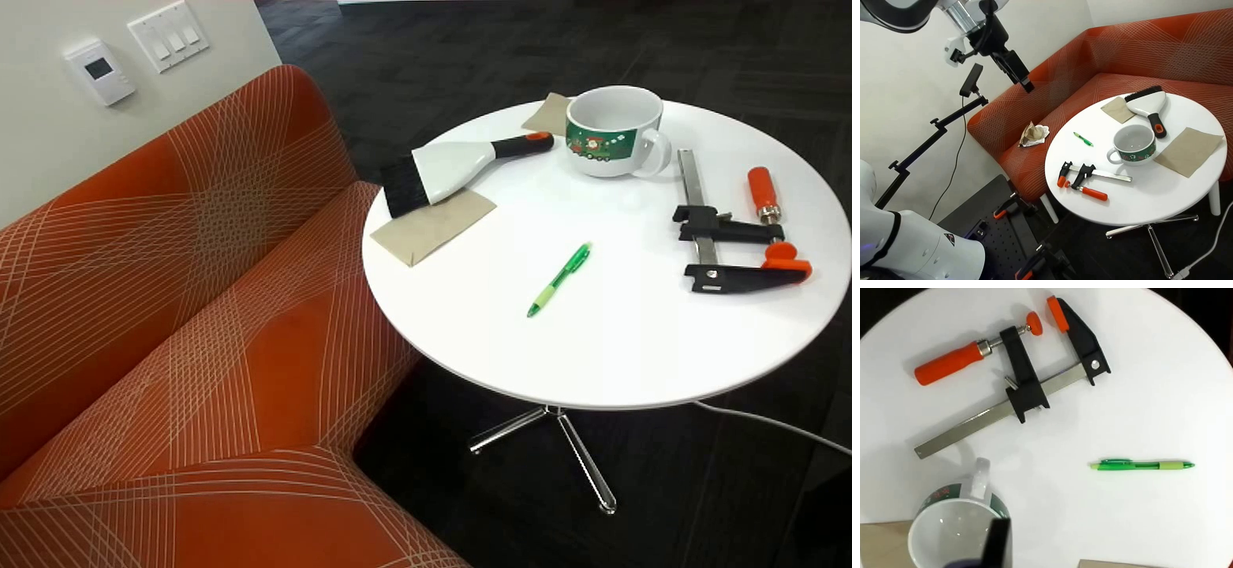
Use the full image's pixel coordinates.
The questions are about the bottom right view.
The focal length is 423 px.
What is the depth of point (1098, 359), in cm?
48.5
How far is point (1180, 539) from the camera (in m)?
0.613
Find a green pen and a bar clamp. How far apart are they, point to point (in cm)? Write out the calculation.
Green pen: pixel (1142, 466), depth ≈ 55.6 cm
Bar clamp: pixel (1026, 395), depth ≈ 49.3 cm
Offset across the image ≈ 16.9 cm
Depth offset = 55.6 − 49.3 = 6.3 cm
Straight-line distance = √(offset across the image² + depth offset²) = √(16.9² + 6.3²) = 18.0 cm
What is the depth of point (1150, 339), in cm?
49.6
